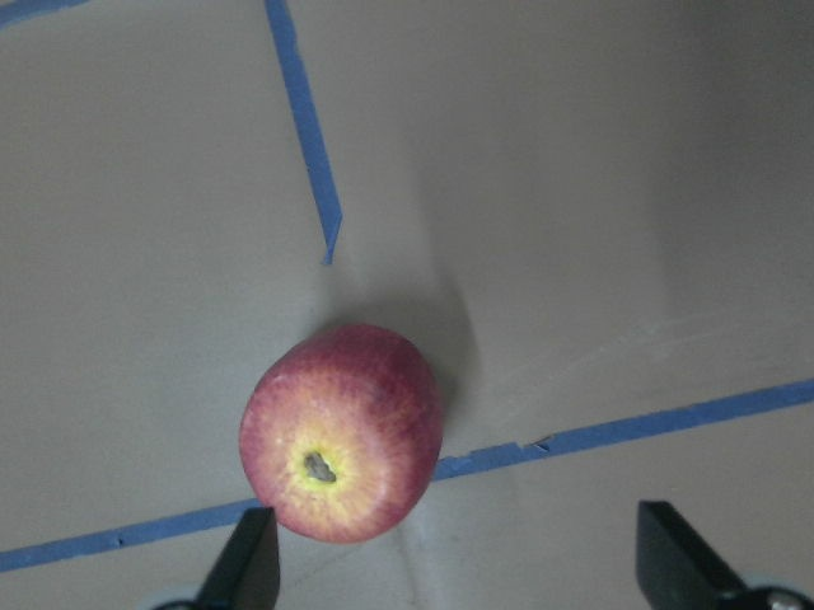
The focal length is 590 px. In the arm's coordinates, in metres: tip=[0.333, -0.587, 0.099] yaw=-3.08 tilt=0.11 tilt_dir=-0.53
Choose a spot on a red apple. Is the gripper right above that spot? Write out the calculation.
Red apple: pixel (340, 426)
Going straight down, the gripper lands at: (457, 425)
Gap right in the image ≈ -0.038 m
Gap up in the image ≈ 0.016 m
Image right, in the arm's axes = (cos(yaw), sin(yaw)) = (cos(-3.08), sin(-3.08)) = (-0.998, -0.062)
Image up, in the arm's axes = (-sin(yaw), cos(yaw)) = (0.062, -0.998)
Move = gap right × image right + gap up × image up = -0.038 × (-0.998, -0.062) + 0.016 × (0.062, -0.998) = (0.039, -0.014) m
Goal = tip + move = (0.333, -0.587) + (0.039, -0.014) = (0.372, -0.601) m
Distance to move = √(0.039² + (-0.014)²) = 0.041 m
Lined up (within 0.02 m)? 0.041 ≥ 0.02, so no
